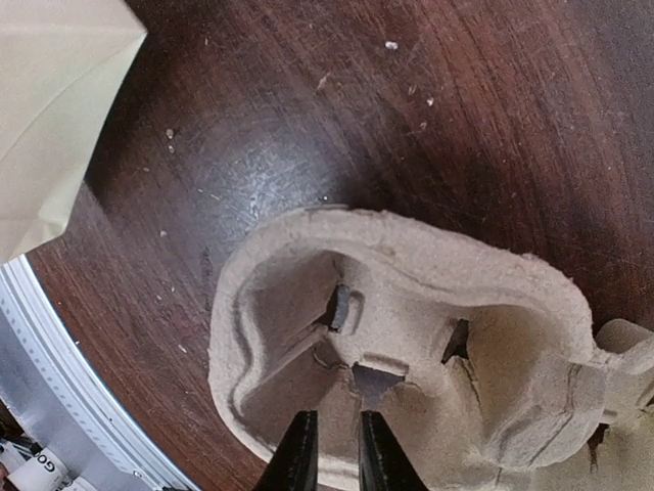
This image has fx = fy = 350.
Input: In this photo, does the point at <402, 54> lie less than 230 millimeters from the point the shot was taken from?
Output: yes
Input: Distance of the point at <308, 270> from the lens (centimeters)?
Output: Its depth is about 10.4 centimeters.
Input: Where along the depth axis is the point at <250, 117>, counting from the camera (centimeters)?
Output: Its depth is about 11.4 centimeters.
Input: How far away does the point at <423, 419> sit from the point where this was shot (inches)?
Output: Its depth is about 4.8 inches.
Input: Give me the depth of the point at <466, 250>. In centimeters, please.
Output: Roughly 6.6 centimeters from the viewpoint.
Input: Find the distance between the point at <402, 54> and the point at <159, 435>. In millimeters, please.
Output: Somewhere around 281 millimeters.
